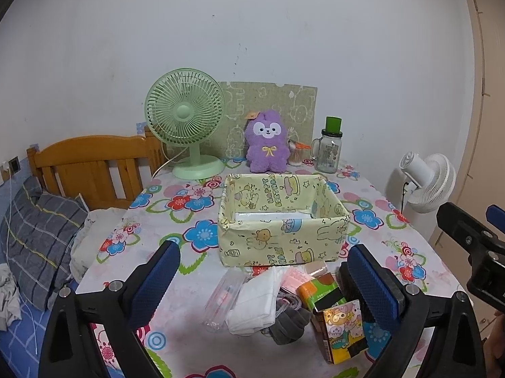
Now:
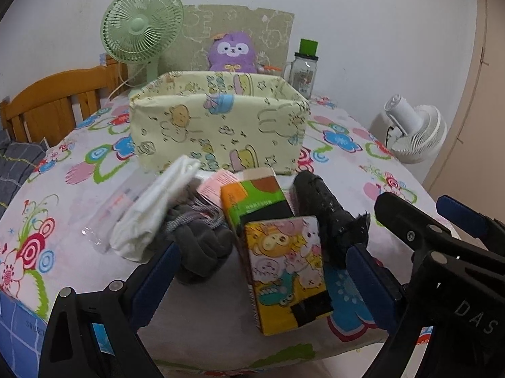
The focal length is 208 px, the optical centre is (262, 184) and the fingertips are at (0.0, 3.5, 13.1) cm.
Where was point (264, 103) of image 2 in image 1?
[321, 223]
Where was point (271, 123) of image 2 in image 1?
[325, 234]
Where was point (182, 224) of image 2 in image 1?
[282, 312]
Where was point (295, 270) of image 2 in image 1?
[349, 329]
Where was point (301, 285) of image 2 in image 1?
[352, 336]
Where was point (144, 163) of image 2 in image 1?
[227, 262]
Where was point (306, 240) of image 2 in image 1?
[354, 313]
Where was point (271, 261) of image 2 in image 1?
[337, 327]
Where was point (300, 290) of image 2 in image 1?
[351, 339]
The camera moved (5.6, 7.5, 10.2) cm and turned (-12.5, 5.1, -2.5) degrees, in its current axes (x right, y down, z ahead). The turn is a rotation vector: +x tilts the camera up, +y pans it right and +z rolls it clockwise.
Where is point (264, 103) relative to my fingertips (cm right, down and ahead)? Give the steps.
Same point in image 1: (321, 223)
Lens distortion: too large to triangulate
Estimated depth ≈ 19.5 cm
Right of the camera ≈ 0.2 cm
Down from the camera ≈ -7.9 cm
Offset = (right, down, depth) - fingertips = (0.2, -7.9, 19.5) - (0.0, 3.5, 13.1) = (0.2, -11.4, 6.4) cm
Would closing now pinch that exact spot? no
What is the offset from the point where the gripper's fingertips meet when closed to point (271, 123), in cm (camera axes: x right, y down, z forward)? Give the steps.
Same point in image 1: (325, 234)
Lens distortion: too large to triangulate
Estimated depth ≈ 21.0 cm
Right of the camera = (x - centre x) × depth / focal length = (271 - 262) × 21.0 / 208 = 0.9 cm
Down from the camera = (y - centre y) × depth / focal length = (123 - 184) × 21.0 / 208 = -6.2 cm
Offset = (right, down, depth) - fingertips = (0.9, -6.2, 21.0) - (0.0, 3.5, 13.1) = (0.9, -9.7, 7.9) cm
Would closing now pinch that exact spot? no
